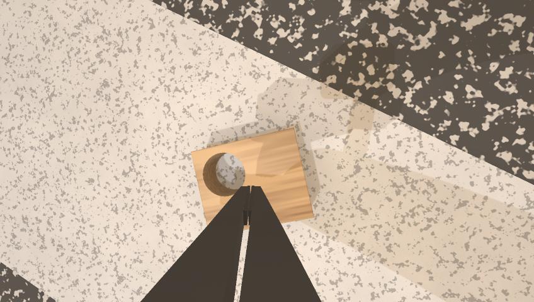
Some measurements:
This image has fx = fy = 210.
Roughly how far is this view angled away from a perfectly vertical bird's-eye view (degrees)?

7

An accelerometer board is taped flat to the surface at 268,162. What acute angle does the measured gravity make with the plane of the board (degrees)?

90

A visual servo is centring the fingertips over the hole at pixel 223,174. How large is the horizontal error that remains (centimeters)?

2.8

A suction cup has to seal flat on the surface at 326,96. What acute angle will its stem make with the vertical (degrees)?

0

